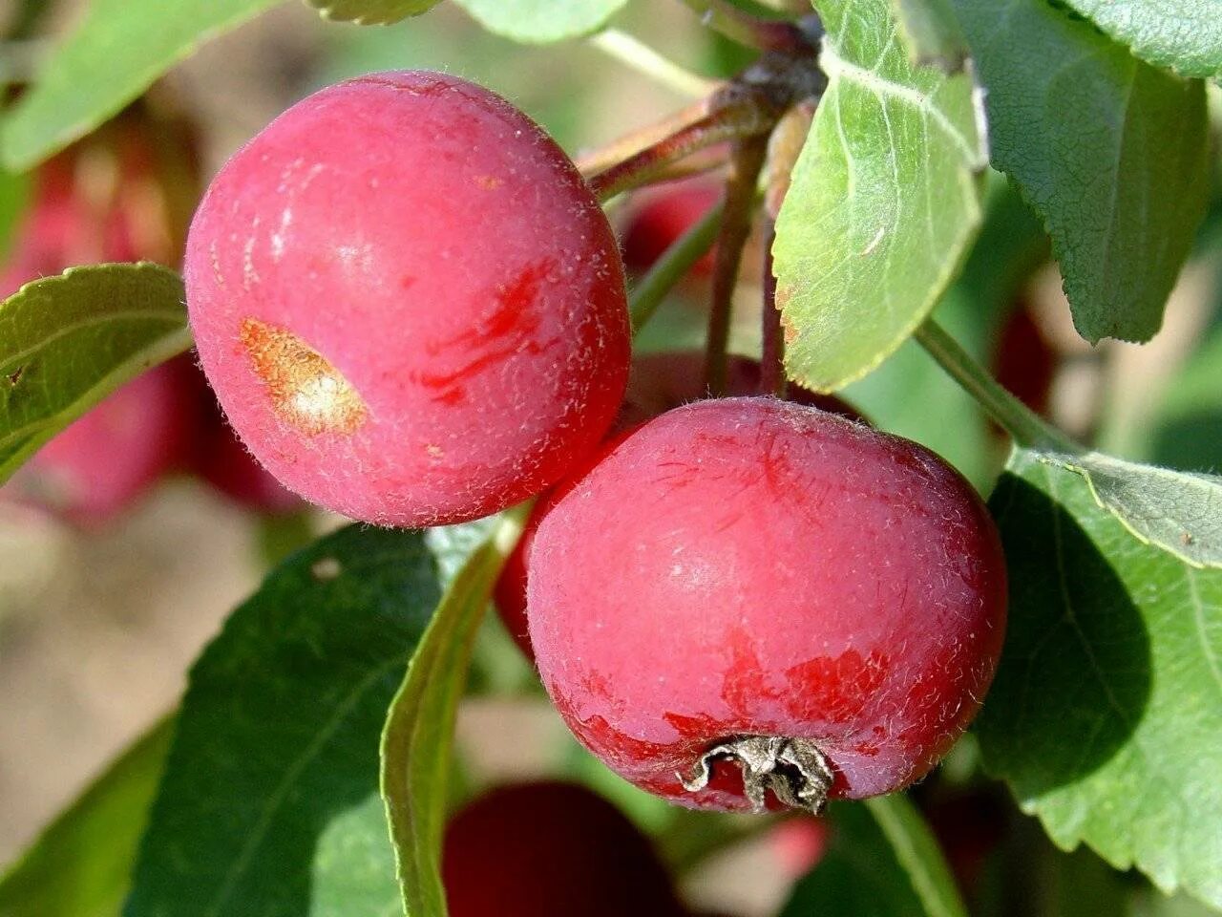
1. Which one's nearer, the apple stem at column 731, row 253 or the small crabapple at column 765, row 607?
Looks like the small crabapple.
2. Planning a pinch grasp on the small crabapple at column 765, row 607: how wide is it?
About 30 mm, judging by the image.
